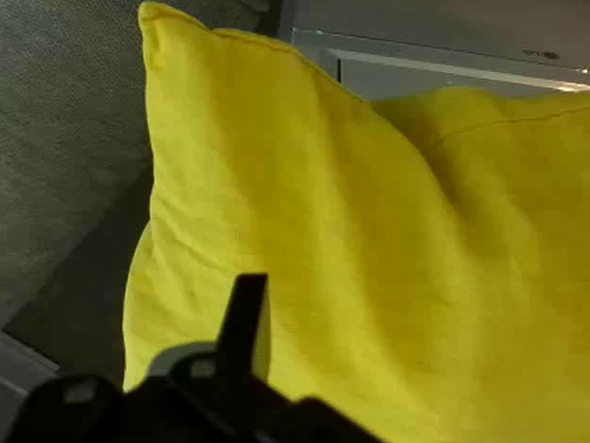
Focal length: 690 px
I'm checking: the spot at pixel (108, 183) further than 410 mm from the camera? yes
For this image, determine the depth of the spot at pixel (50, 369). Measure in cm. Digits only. 123.3
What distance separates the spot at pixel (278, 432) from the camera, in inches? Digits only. 3.6
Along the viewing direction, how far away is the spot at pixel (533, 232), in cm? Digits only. 31.4
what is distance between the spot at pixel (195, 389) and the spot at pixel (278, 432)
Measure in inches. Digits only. 0.9
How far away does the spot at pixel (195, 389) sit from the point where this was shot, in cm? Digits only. 11.2
